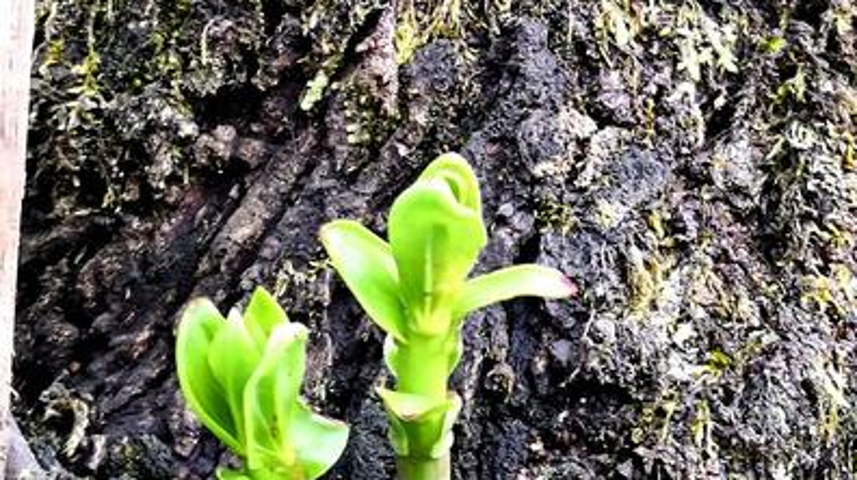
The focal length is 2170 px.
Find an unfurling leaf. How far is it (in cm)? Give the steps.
Position in the image: (513, 286)
Edges: (462, 295), (570, 280)
Size in the image = √((570 − 462)² + (295 − 280)²) = 109 px
Actual size ≈ 1.8 cm
Distance from the camera = focal length × actual size ÷ size in the image = 2170 × 1.8 ÷ 109 = 35.8 cm
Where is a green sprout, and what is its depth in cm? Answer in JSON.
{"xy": [429, 318], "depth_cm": 36.6}
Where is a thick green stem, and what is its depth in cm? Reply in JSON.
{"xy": [423, 429], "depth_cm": 37.3}
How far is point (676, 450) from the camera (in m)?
0.400
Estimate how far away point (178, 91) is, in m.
0.435
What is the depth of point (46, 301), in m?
0.430
